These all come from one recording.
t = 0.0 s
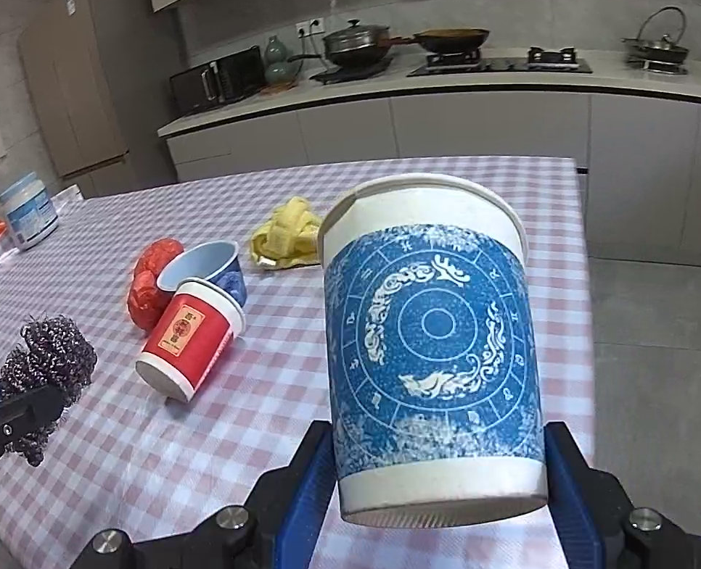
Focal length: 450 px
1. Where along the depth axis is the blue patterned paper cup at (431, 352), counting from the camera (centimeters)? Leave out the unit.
8.9
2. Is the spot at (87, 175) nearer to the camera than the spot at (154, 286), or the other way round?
spot at (154, 286)
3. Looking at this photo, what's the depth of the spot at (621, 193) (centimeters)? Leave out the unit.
148.4
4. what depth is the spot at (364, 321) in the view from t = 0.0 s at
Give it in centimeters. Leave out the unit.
9.9
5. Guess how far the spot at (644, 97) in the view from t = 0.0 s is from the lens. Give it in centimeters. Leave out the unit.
122.7
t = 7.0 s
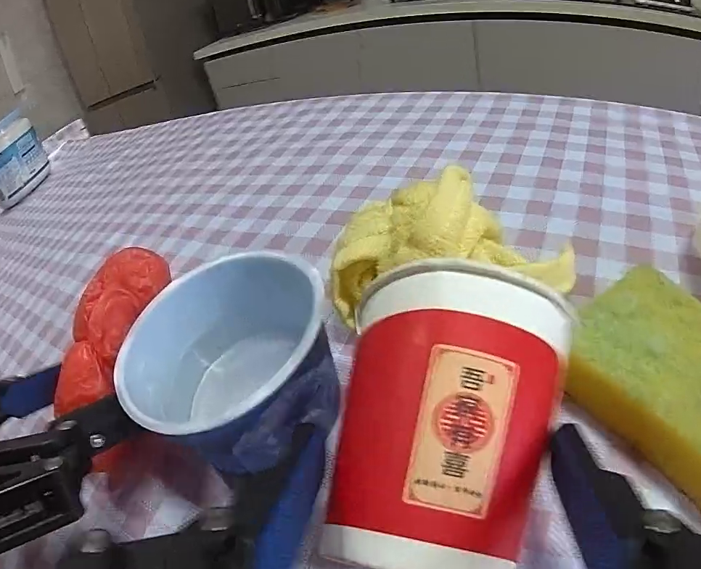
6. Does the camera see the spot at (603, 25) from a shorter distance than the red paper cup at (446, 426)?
no
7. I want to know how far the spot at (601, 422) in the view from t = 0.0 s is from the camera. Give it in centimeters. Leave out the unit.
108.6
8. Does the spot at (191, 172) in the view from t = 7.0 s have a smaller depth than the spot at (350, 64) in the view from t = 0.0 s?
yes
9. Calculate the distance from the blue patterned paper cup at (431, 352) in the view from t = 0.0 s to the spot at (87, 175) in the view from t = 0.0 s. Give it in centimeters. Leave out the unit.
283.1
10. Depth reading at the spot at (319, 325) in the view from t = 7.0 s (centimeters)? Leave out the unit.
13.6
